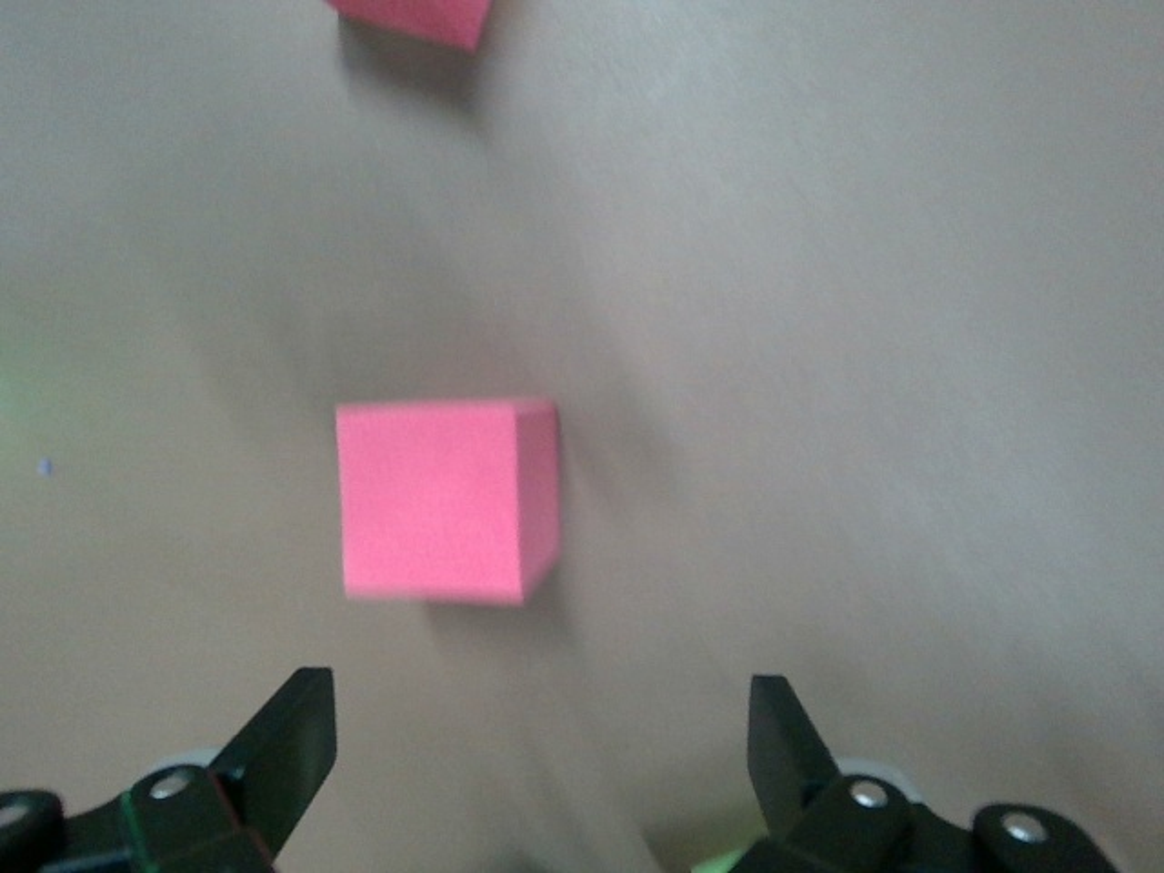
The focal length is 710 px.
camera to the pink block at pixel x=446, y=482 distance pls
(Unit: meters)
About 0.218 m from the camera.
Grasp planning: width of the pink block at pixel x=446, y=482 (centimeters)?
7.3 cm, roughly.
